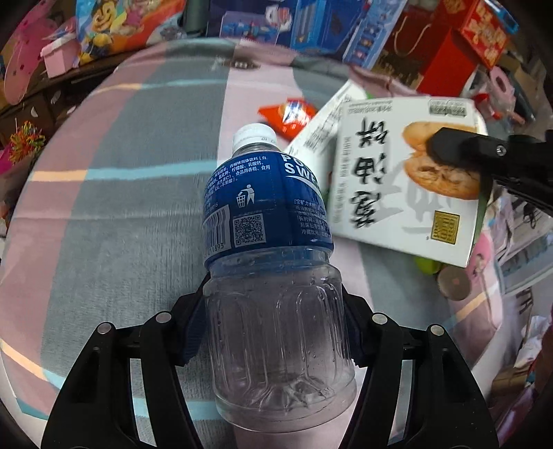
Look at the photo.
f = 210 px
What depth would a depth sensor at the camera report for point (x=354, y=330)? No need to be exact.
0.07 m.
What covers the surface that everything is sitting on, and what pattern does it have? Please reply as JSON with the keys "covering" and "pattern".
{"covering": "cloth", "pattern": "striped"}
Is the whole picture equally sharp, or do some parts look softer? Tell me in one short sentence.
The middle is fairly sharp, but the edges and background look softer.
Is the camera more than 0.3 m away from the small orange snack packet at (x=290, y=116)? Yes or no?
No.
Check whether the distance from the camera to point (x=321, y=121) exceeds 0.1 m. Yes or no?
Yes.
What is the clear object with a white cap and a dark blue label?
A plastic bottle
Is it point (x=154, y=130) or point (x=223, y=82) that's closer to the camera?
Point (x=154, y=130).
